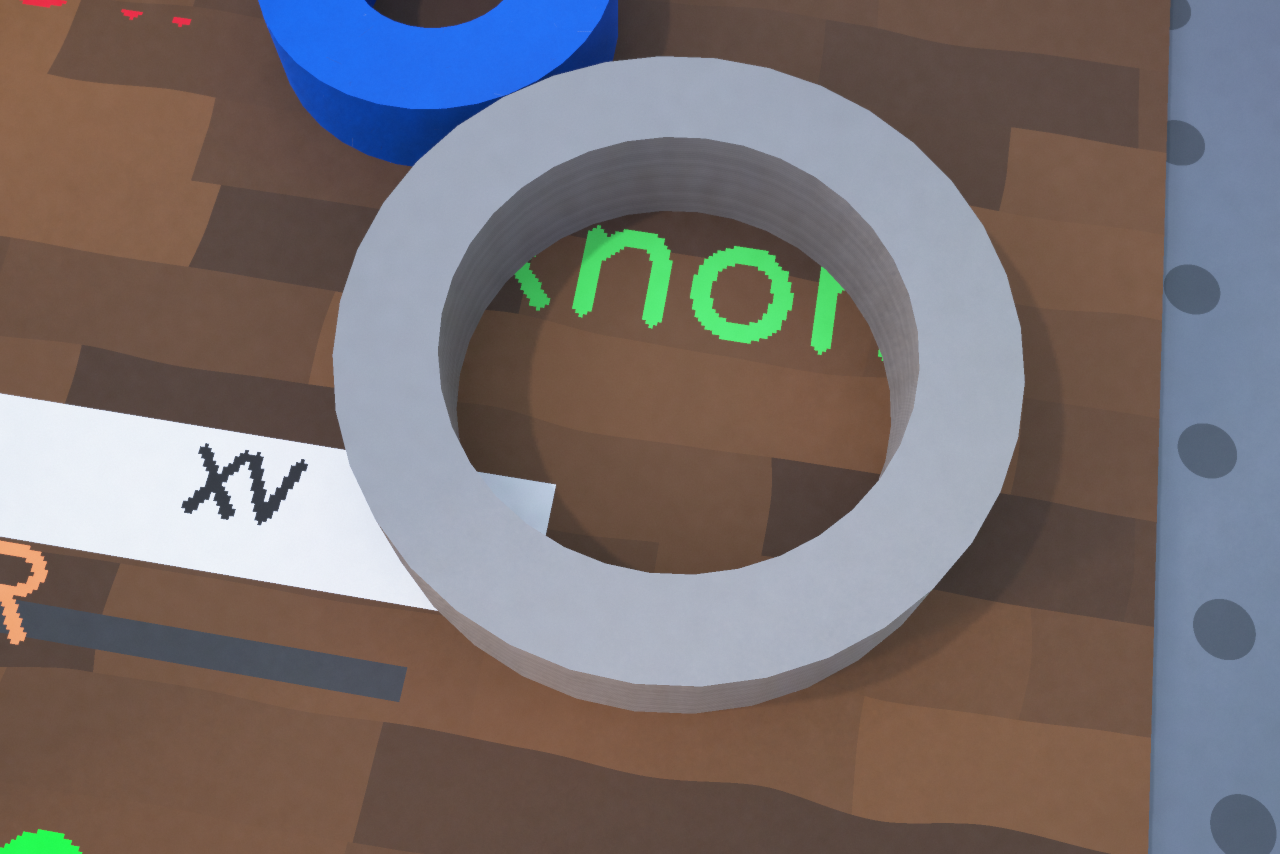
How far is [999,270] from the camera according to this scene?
0.21 meters

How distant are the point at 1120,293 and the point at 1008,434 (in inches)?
2.11

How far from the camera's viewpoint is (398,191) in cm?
21.6

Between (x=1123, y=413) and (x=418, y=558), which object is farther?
(x=1123, y=413)

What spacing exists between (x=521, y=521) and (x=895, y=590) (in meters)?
0.06

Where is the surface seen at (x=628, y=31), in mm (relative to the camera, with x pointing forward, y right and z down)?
(258, -2, -78)

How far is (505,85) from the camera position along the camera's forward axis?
0.23 m

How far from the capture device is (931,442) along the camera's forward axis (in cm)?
20.1

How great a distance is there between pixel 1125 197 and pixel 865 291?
57mm

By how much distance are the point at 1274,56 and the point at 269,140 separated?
0.20 meters

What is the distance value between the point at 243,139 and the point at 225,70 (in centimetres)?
1.7

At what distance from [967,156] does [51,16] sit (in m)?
0.18

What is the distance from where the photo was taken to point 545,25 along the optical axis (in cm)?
23.5

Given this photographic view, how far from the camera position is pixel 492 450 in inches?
8.88

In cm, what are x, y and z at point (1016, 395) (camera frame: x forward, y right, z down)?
(20.4, 5.9, -0.5)

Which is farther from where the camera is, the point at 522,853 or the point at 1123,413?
the point at 1123,413

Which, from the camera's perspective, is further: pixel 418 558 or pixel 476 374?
pixel 476 374

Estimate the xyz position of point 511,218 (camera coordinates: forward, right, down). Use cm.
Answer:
(22.2, -2.2, -3.5)

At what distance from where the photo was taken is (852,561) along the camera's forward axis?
194 mm

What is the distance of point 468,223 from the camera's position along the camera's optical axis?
214 mm

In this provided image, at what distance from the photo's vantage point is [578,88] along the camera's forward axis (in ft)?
0.73
